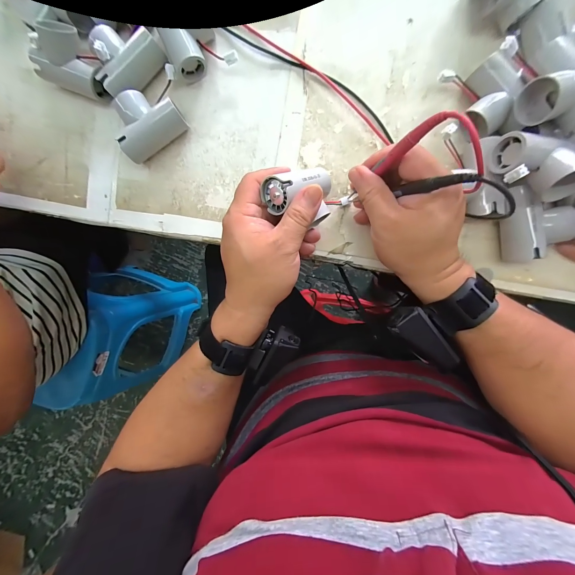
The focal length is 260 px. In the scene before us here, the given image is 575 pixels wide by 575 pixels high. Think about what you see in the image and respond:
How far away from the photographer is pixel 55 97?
12.36 inches

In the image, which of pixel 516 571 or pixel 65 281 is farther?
pixel 65 281

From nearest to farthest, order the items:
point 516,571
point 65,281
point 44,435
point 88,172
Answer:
point 516,571 → point 88,172 → point 65,281 → point 44,435

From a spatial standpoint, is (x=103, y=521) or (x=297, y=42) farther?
(x=297, y=42)

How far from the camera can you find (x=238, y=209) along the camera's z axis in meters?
0.233

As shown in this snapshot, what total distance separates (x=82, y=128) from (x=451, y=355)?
0.477m

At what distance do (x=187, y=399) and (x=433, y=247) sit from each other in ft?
0.862

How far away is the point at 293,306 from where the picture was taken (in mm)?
431

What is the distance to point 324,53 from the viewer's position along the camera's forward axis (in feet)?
0.945

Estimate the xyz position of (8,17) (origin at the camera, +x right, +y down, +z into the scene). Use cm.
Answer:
(-33.1, -32.0, 31.2)

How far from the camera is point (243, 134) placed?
11.94 inches

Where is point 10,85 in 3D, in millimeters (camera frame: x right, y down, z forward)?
(-335, -245, 320)

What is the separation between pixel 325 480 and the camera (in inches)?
7.69

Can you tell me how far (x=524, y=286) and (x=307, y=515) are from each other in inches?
12.28

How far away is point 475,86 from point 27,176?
1.696 ft

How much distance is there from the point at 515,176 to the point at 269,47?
0.917 ft

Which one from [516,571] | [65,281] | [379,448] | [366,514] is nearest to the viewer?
[516,571]

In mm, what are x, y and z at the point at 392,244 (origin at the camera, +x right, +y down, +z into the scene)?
(93, -38, 232)

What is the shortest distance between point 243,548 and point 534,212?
36.3 centimetres

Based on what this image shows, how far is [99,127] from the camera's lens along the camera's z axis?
315 mm

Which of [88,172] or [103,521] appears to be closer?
[103,521]

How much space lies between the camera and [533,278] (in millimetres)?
287

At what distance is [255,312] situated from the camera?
0.793 feet
